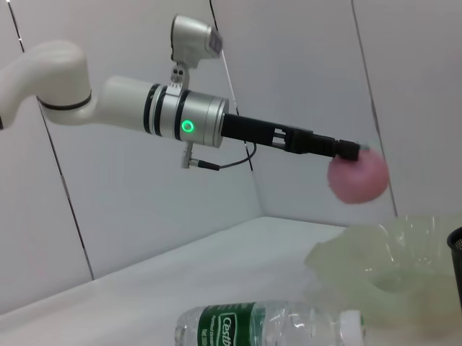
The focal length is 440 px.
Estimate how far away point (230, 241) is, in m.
0.909
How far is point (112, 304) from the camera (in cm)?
70.9
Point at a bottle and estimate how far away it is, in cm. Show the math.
Pixel: (273, 322)
Endpoints: (177, 323), (363, 323)
Size in the image = 363 - 177 = 186 px
True size ~ 18.0 cm
Distance from the camera = focal length * true size / size in the image = 440 * 18.0 / 186 = 42.6 cm
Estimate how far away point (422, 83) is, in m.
0.591
